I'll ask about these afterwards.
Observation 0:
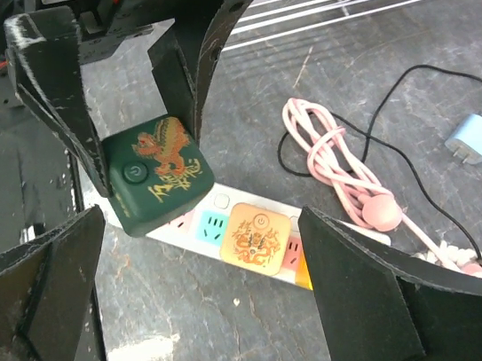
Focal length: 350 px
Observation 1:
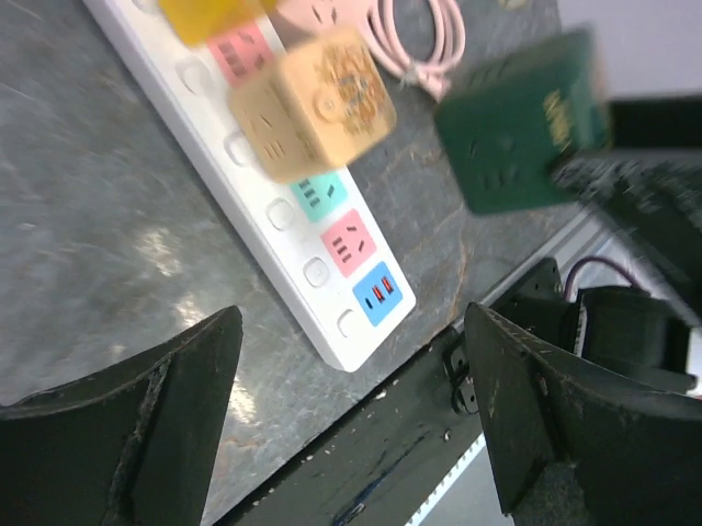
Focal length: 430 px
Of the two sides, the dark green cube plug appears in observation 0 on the left.
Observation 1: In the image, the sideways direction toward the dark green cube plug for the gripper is right.
